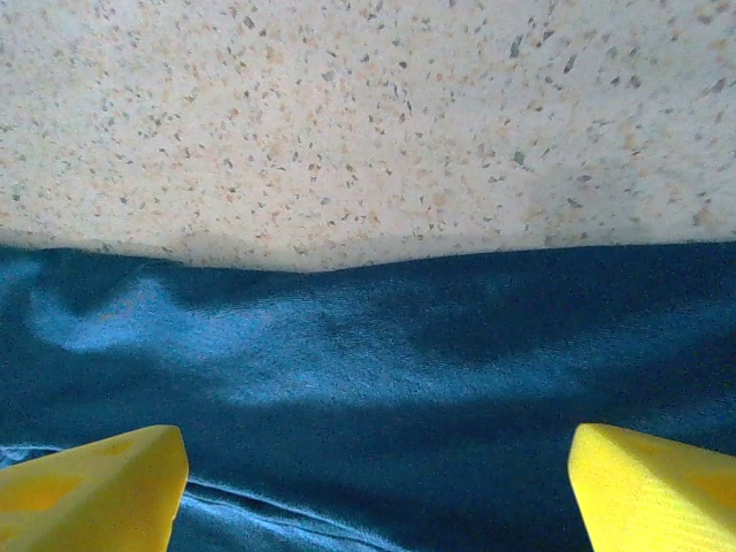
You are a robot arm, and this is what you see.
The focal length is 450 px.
**Question:** Could you estimate how far the point at [167, 167] is from the camera? Tell me briefly.
**Answer:** Looks like 19.0 centimetres.

**Question:** What's the distance to the point at [600, 285] from the camera position? Tell me briefly.
**Answer:** 12.7 centimetres from the camera.

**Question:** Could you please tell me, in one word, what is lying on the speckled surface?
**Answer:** Cloth

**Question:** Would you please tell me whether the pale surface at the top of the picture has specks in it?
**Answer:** Yes, it is covered in small specks.

**Question:** Verify: the blue cloth located at [380, 380] has smaller depth from the camera than the point at [573, 101]. (Y/N)
**Answer:** N

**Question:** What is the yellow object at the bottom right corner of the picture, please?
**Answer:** It is one of the gripper's fingers.

